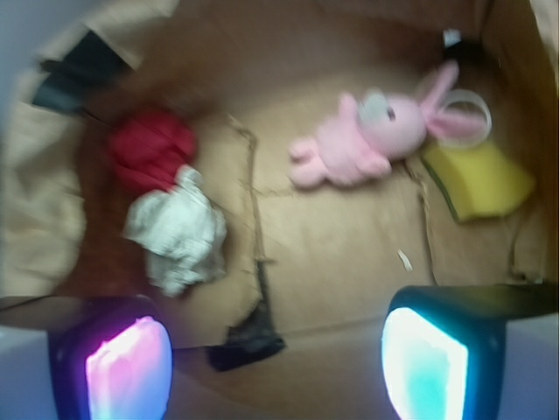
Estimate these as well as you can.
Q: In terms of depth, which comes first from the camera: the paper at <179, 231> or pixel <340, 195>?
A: The paper at <179, 231> is in front.
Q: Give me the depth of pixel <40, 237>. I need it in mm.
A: It's roughly 104 millimeters from the lens.
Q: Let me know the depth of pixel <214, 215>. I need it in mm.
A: I'd estimate 158 millimeters.
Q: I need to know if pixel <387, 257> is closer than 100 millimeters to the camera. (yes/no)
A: No
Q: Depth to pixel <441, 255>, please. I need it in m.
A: 0.171 meters, roughly.
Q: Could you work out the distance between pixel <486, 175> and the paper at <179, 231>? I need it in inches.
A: It's about 6.7 inches.
